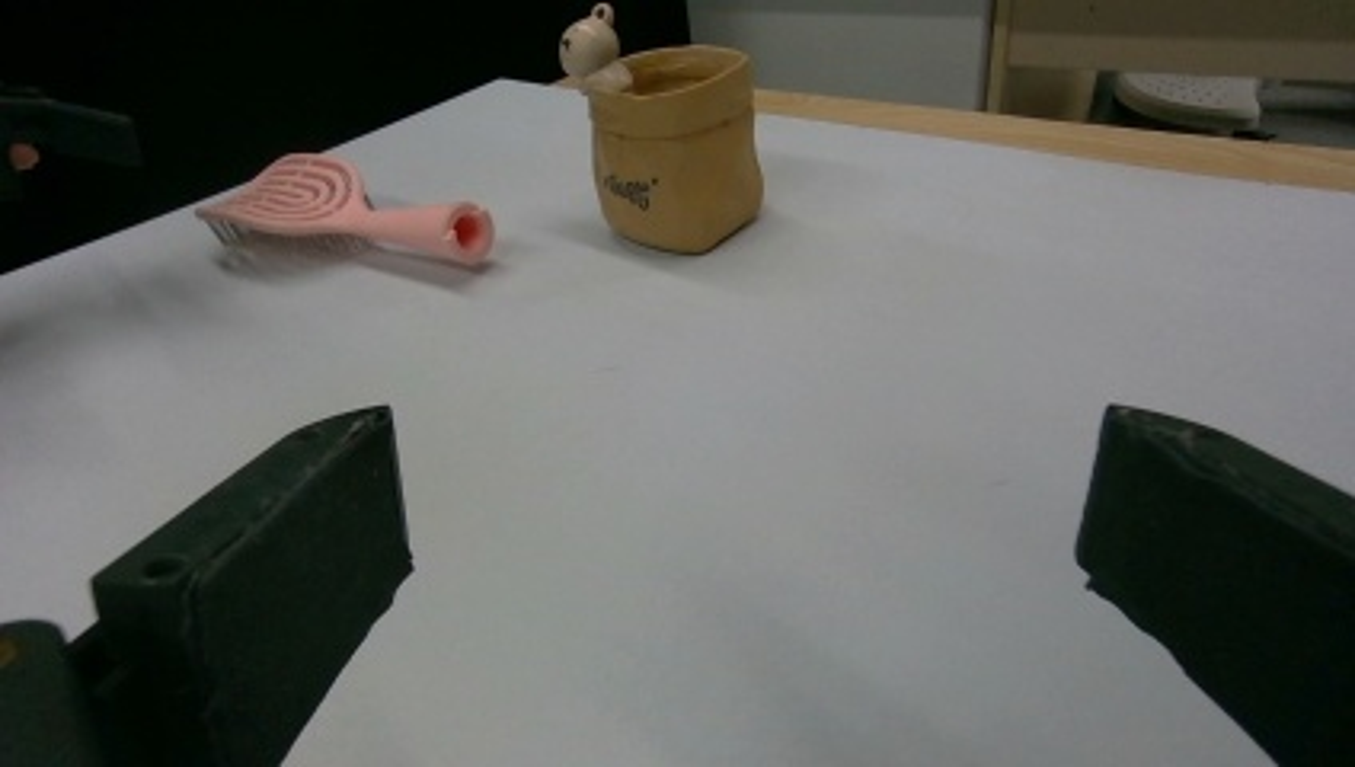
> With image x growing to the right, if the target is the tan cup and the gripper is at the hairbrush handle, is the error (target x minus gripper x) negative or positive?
positive
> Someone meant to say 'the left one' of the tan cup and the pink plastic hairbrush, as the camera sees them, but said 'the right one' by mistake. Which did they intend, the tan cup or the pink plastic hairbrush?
the pink plastic hairbrush
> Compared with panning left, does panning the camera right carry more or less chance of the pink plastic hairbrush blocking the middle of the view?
less
